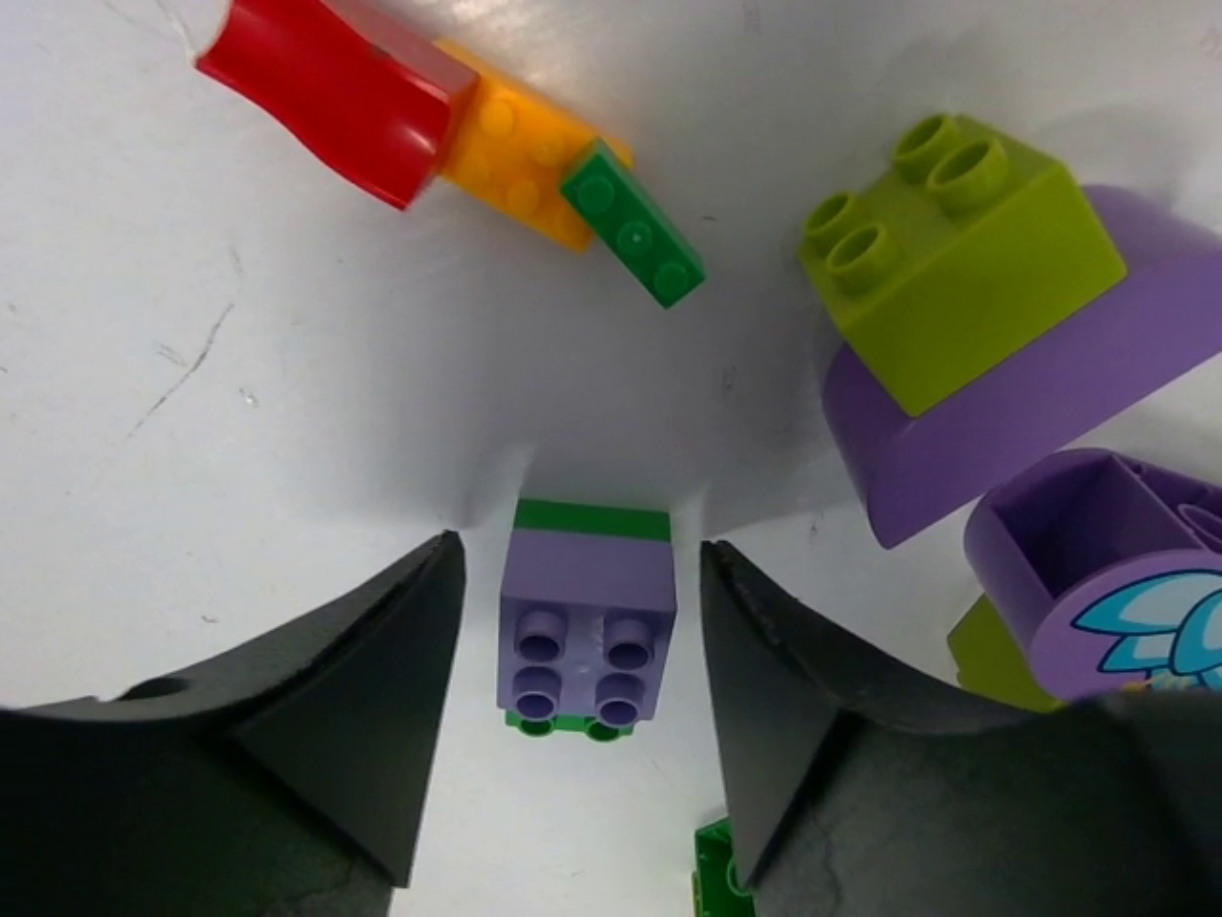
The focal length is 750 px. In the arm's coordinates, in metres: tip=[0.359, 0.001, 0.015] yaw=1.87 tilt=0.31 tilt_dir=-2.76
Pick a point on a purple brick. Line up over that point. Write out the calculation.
Purple brick: pixel (589, 621)
Where the gripper would land: (578, 552)
Offset right in the picture ≈ 0.003 m
Offset up in the picture ≈ -0.001 m
Picture right, in the arm's axes = (cos(yaw), sin(yaw)) = (cos(1.87), sin(1.87)) = (-0.295, 0.956)
Picture up, in the arm's axes = (-sin(yaw), cos(yaw)) = (-0.956, -0.295)
Move = offset right · picture right + offset up · picture up = 0.003 · (-0.295, 0.956) + (-0.001) · (-0.956, -0.295) = (0.000, 0.003) m
Target = tip + move = (0.359, 0.001) + (0.000, 0.003) = (0.359, 0.004) m
Length of the move = √(0.000² + 0.003²) = 0.003 m
Lined up to begin with (within 0.02 m)? 0.003 < 0.02, so yes
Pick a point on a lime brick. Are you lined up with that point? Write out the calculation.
Lime brick: pixel (957, 249)
Where the gripper would land: (578, 552)
Offset right in the picture ≈ 0.049 m
Offset up in the picture ≈ 0.068 m
Picture right, in the arm's axes = (cos(yaw), sin(yaw)) = (cos(1.87), sin(1.87)) = (-0.295, 0.956)
Picture up, in the arm's axes = (-sin(yaw), cos(yaw)) = (-0.956, -0.295)
Move = offset right · picture right + offset up · picture up = 0.049 · (-0.295, 0.956) + 0.068 · (-0.956, -0.295) = (-0.079, 0.027) m
Target = tip + move = (0.359, 0.001) + (-0.079, 0.027) = (0.280, 0.028) m
Length of the move = √((-0.079)² + 0.027²) = 0.083 m
Lined up (within 0.02 m)? 0.083 ≥ 0.02, so no
